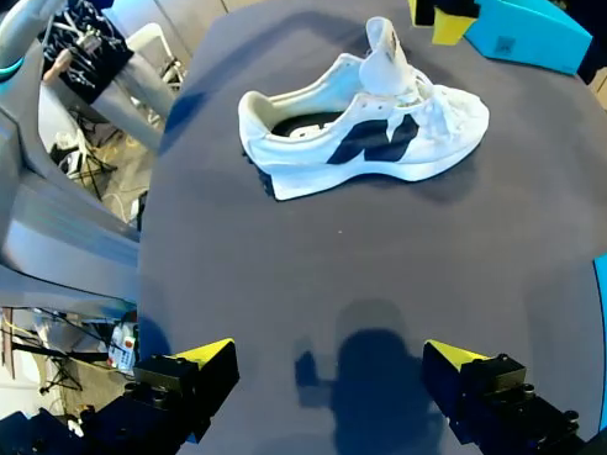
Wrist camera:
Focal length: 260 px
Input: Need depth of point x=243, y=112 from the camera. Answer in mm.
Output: Point x=243, y=112 sits about 217 millimetres away.
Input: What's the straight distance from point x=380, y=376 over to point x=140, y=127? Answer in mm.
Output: I'd say 1686 millimetres.
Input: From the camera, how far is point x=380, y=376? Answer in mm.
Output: Around 215 millimetres.
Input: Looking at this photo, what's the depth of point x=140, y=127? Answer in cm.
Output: Roughly 126.6 centimetres from the viewpoint.
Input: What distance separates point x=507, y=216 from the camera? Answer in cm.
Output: Its depth is about 23.3 centimetres.
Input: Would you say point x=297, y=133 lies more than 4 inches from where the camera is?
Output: yes
